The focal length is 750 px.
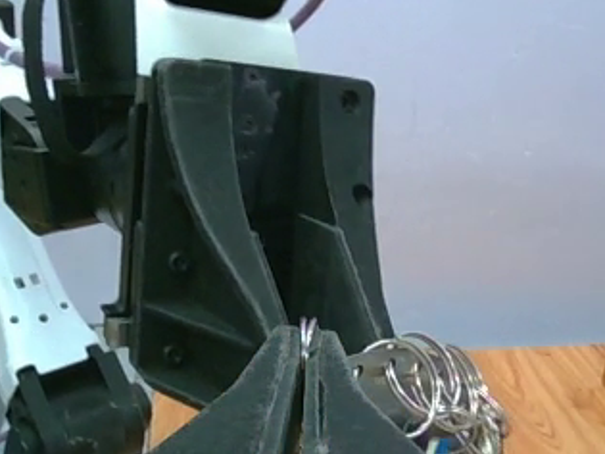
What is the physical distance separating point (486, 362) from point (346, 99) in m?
0.62

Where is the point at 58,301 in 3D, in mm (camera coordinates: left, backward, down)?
(166, -518, 51)

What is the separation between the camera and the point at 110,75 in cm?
29.5

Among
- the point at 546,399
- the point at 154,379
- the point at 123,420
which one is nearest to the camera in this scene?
the point at 154,379

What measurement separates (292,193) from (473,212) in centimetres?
62.0

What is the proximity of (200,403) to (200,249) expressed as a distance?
1.82 inches

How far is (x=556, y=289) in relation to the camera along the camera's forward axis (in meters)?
0.89

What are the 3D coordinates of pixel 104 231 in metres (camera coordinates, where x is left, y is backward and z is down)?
(0.208, -0.798, 0.006)

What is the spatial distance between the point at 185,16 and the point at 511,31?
59.6 cm

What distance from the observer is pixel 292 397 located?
10.6 centimetres

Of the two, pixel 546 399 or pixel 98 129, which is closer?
pixel 98 129

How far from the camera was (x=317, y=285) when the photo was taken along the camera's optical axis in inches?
9.20

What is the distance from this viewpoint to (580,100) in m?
0.80

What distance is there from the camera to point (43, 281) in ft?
1.71

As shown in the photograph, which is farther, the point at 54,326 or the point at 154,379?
the point at 54,326

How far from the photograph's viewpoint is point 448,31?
0.76 metres

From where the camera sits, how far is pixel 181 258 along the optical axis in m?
0.23

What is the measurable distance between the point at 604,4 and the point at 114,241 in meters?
0.57

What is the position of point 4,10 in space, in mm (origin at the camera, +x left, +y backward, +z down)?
(208, -537, -151)

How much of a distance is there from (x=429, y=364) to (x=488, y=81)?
65.1cm

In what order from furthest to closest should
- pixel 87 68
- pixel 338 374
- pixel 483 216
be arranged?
pixel 483 216 > pixel 87 68 > pixel 338 374

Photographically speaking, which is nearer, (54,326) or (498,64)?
(54,326)

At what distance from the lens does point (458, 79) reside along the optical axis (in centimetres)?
77.8
